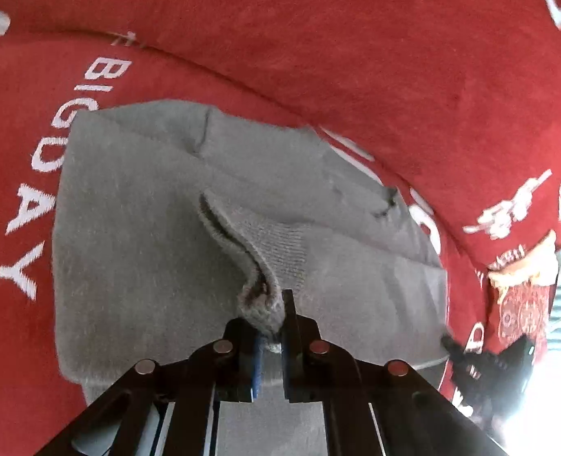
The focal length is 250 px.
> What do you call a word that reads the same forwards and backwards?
It is called a palindrome.
> Find the distance between the grey sweater near 140,239 and the camera. Give it in inches. A rough figure will do.
5 in
> Identify the one closer to the camera: the spot at pixel 323,235 or the spot at pixel 128,254.
The spot at pixel 128,254
> please estimate depth for the spot at pixel 365,291
Give it in inches. A rough figure will do.
9 in
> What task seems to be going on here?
Folding or picking up a garment.
> Which is nearer to us in this shot, the spot at pixel 109,368 or the spot at pixel 378,285?
The spot at pixel 109,368
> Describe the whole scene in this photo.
A grey garment is spread out on a red fabric surface printed with white lettering and small white pictures. A dark gripper reaches in from the bottom of the view, and the cloth is bunched into a raised fold at its tips. At the right edge there is another dark mechanical part and a patch of patterned material.
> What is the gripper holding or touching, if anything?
It is pinching a fold of the grey garment.
